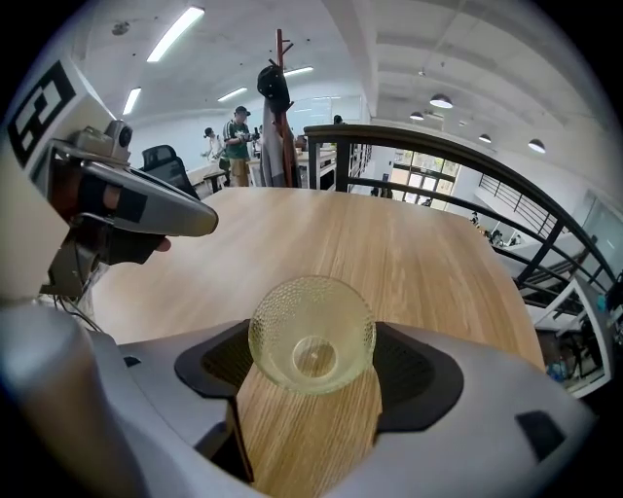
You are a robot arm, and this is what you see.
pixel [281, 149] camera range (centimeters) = 80.6
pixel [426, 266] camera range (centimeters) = 24.3
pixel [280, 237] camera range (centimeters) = 33.2
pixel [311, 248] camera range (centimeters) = 29.8
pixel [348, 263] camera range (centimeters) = 26.4
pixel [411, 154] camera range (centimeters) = 438.9
